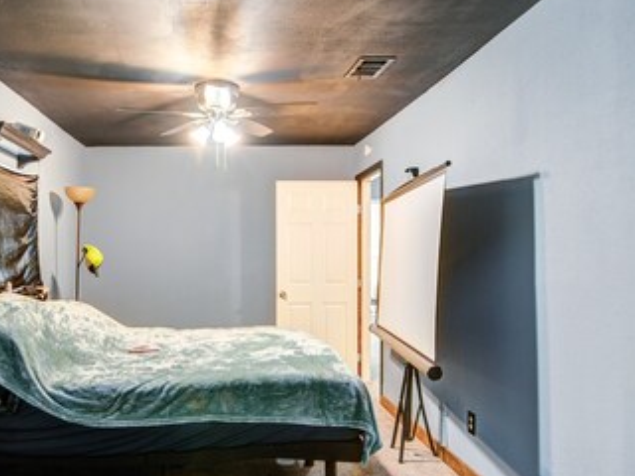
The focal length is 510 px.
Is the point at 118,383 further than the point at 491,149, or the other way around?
the point at 491,149

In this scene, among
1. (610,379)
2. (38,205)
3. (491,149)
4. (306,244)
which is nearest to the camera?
(610,379)

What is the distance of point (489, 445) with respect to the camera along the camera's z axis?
2907mm

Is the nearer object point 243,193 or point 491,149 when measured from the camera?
point 491,149

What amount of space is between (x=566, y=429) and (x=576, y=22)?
168 centimetres

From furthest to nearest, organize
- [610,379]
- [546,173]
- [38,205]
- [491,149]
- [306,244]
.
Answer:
1. [306,244]
2. [38,205]
3. [491,149]
4. [546,173]
5. [610,379]

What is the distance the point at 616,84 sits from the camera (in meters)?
2.17

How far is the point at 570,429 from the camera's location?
2.34m

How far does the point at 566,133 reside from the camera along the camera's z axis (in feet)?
8.02

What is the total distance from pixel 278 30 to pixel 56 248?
3.01 meters

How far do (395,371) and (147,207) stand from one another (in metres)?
3.08

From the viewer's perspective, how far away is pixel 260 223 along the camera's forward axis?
5652 millimetres

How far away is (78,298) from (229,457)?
3.31 metres

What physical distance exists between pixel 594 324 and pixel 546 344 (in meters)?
0.32

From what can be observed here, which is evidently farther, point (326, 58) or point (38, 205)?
point (38, 205)

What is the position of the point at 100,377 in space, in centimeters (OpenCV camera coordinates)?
(-112, 72, 239)

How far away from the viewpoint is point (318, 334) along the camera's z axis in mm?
5483

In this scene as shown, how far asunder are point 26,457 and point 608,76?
294 cm

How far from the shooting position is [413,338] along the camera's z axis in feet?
10.5

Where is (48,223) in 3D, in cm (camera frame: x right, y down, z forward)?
(-239, -13, 411)

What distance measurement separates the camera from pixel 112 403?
2.22 meters

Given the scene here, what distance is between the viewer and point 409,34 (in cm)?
287

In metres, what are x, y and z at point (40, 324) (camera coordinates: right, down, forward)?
(-1.54, 0.48, 2.54)
